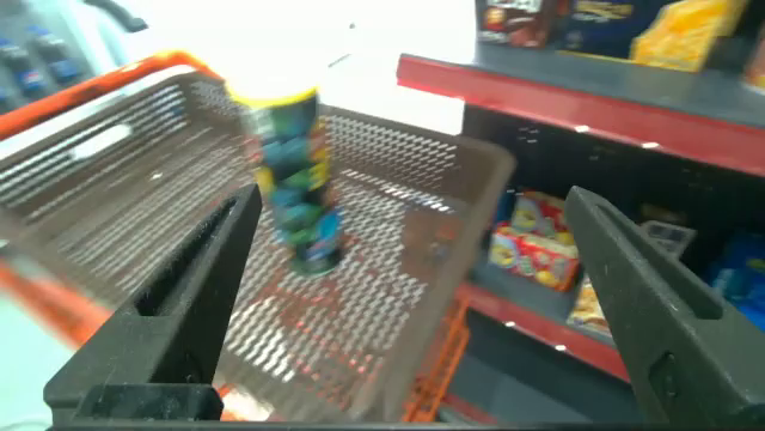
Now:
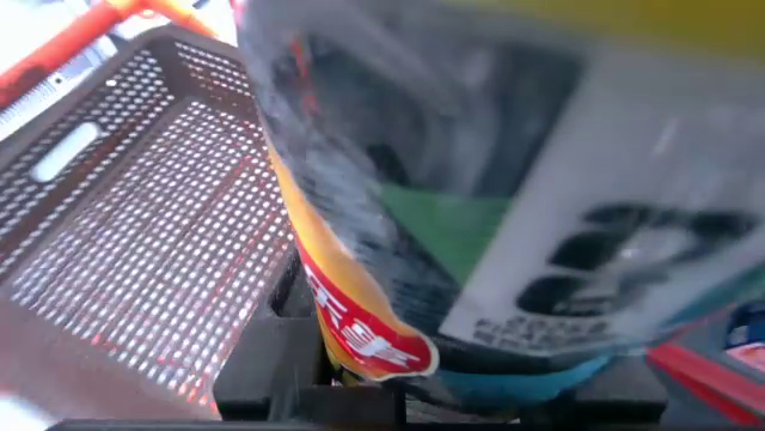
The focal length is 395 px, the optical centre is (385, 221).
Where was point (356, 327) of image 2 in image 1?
out of view
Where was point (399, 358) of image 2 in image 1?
out of view
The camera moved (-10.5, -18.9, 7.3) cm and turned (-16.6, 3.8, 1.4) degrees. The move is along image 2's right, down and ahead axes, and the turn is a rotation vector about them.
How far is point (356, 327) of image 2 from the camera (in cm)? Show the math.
Match in image 1: out of view, so can't triangulate
Estimated depth ≈ 6.1 cm
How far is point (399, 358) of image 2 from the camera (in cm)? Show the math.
Match in image 1: out of view, so can't triangulate
Estimated depth ≈ 6.3 cm
